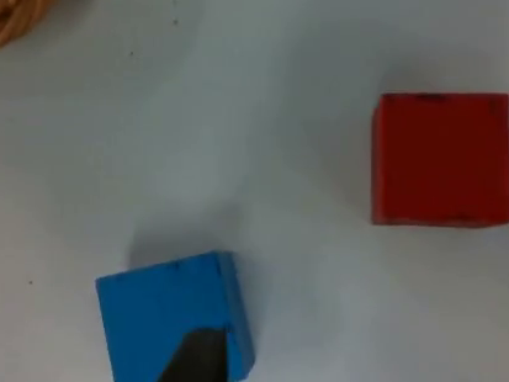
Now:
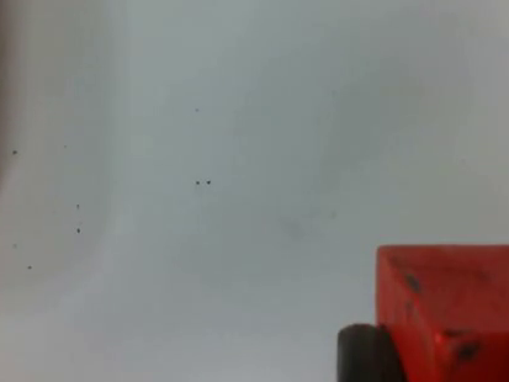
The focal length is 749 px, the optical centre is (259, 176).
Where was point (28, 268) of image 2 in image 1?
[130, 54]
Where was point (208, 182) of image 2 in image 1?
out of view
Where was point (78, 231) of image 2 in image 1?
[175, 23]
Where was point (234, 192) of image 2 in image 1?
out of view
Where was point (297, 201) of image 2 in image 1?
[383, 0]
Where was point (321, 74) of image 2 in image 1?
out of view
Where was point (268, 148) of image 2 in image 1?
out of view
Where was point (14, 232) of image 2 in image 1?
[116, 21]
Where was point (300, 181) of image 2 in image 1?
out of view
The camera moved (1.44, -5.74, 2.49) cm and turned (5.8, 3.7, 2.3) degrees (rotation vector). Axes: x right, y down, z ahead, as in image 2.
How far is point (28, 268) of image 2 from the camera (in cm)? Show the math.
Match in image 1: (130, 54)
Lens distortion: small
With the camera's turn undone = (130, 54) rotated by (-5.8, -3.7, -2.3) degrees = (78, 136)
Shift in y = 136 - 268 = -132 px
Pixels from centre = 136 - 176 = -40 px
Depth = (focal length · move down - pixels from centre · move ahead) / shift = (749 · (-5.74) - (-40) · 2.49) / (-132) = (-4299.26 - (-99.6)) / (-132) = -4199.66 / (-132) = 31.8 cm
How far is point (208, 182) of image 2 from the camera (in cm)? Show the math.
Match in image 1: out of view, so can't triangulate
Estimated depth ≈ 33.1 cm
